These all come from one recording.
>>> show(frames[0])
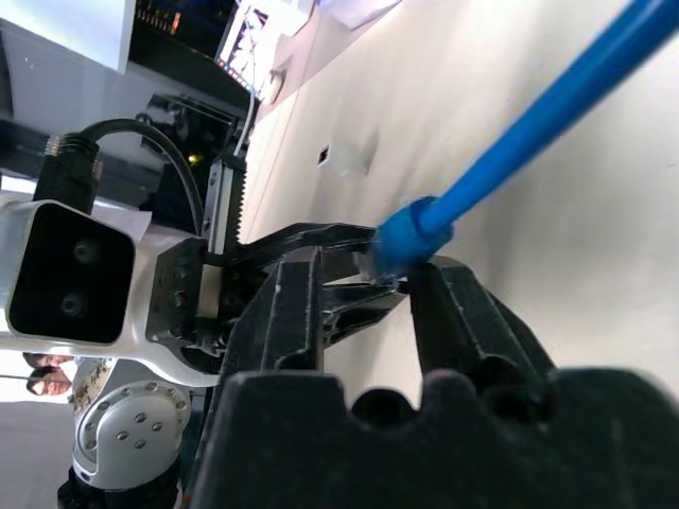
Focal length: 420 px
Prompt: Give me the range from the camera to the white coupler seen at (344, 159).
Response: Around 0.29 meters.

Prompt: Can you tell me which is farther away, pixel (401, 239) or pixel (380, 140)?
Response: Pixel (380, 140).

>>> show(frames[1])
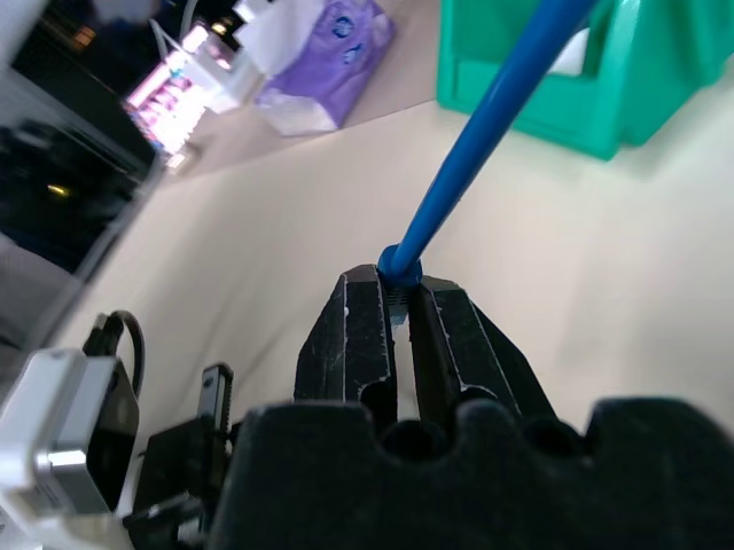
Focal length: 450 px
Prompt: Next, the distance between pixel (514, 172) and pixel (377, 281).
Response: Around 0.16 meters.

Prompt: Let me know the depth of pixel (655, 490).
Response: Around 0.05 meters.

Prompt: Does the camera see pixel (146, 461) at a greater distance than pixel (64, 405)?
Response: Yep.

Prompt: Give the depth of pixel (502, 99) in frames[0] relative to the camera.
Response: Around 0.20 meters.

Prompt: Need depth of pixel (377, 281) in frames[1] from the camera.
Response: Around 0.09 meters.

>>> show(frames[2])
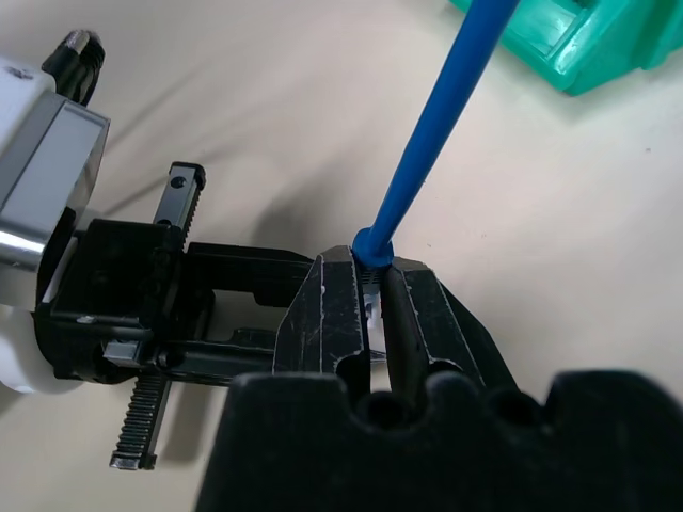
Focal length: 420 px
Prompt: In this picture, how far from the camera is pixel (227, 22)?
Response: Around 0.26 meters.

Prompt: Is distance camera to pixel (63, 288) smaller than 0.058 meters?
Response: Nope.

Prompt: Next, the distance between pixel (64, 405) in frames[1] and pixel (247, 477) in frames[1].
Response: Around 0.10 meters.

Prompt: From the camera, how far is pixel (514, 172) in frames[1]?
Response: Around 0.23 meters.

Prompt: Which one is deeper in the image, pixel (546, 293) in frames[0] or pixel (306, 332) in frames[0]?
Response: Pixel (546, 293) in frames[0].

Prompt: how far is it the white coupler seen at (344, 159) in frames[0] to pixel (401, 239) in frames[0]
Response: Around 0.22 meters.

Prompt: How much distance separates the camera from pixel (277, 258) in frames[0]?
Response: Around 0.16 meters.

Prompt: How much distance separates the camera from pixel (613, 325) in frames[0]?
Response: Around 0.13 meters.

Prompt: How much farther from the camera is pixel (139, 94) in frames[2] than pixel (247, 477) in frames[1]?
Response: 0.19 meters.

